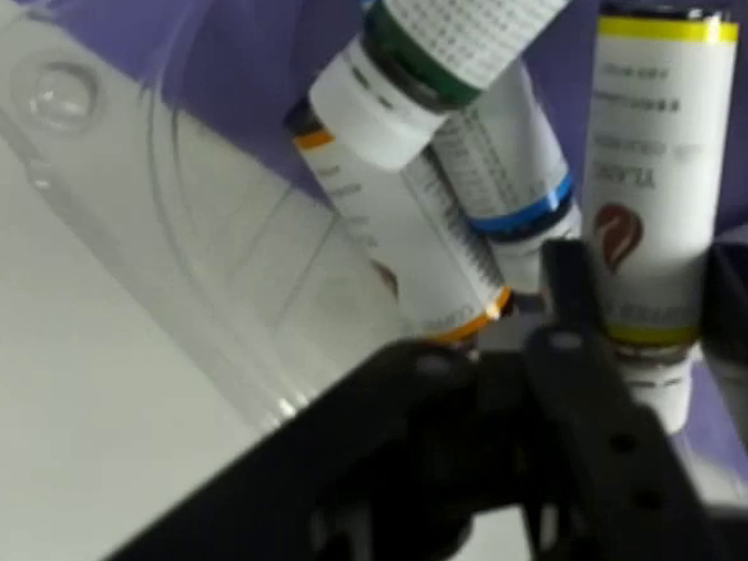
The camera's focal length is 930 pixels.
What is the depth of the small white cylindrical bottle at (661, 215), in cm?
15.8
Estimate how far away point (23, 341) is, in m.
0.239
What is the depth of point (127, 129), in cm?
21.0
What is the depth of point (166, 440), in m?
0.253
